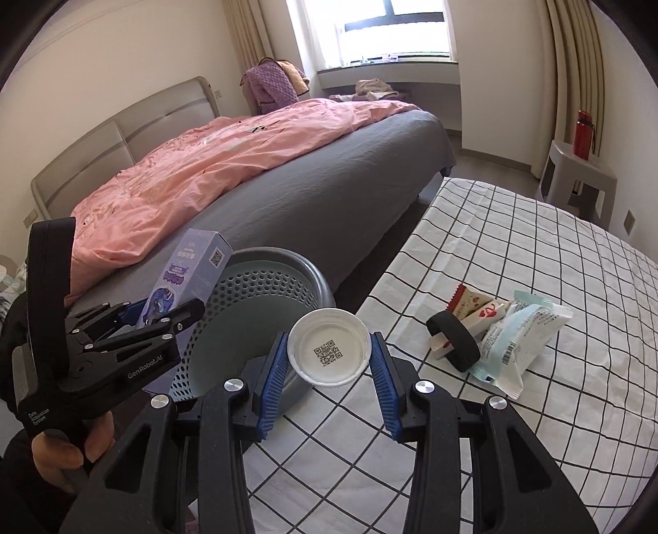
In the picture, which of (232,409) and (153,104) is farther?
(153,104)

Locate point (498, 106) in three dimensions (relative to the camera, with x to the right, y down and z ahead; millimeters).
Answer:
(1162, -1164, 1143)

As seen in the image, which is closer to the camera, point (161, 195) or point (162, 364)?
point (162, 364)

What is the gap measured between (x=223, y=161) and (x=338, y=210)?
0.301 metres

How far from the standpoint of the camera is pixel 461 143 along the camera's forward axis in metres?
1.732

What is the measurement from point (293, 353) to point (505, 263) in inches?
12.07

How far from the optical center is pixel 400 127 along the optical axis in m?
0.726

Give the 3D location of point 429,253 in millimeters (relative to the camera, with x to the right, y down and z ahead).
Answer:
(130, -29, 312)

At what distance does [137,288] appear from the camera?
344mm

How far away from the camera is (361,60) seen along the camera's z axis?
1.913m

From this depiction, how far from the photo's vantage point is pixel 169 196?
0.545 meters

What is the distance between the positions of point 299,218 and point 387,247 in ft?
2.008

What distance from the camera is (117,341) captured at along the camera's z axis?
0.113 meters

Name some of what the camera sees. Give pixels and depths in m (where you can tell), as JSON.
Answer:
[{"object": "checked tablecloth", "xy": [573, 426]}, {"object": "basket", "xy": [263, 288], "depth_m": 0.406}, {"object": "pale blue packet", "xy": [522, 341], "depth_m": 0.162}, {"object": "white plastic lid", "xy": [328, 352], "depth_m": 0.122}, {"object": "box", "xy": [185, 279], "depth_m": 0.184}, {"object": "black ring", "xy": [455, 343]}]

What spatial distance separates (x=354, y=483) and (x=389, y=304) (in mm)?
186

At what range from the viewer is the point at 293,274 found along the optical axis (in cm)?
35.1

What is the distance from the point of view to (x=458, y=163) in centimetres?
148.1

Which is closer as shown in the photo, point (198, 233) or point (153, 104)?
point (198, 233)
